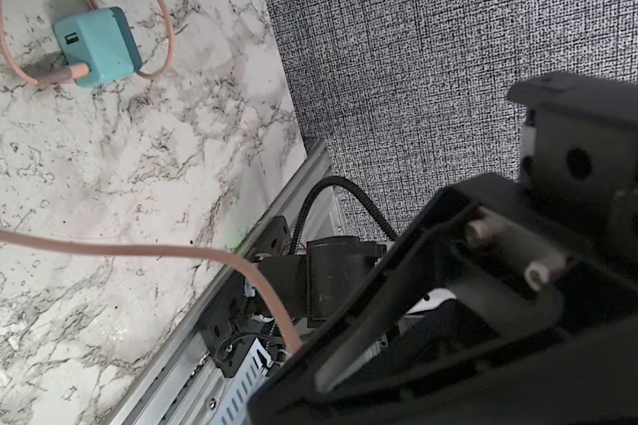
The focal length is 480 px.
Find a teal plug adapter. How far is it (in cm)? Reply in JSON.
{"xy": [96, 43], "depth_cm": 30.9}
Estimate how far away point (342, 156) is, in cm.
72.6
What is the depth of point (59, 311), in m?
0.305
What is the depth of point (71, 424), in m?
0.309
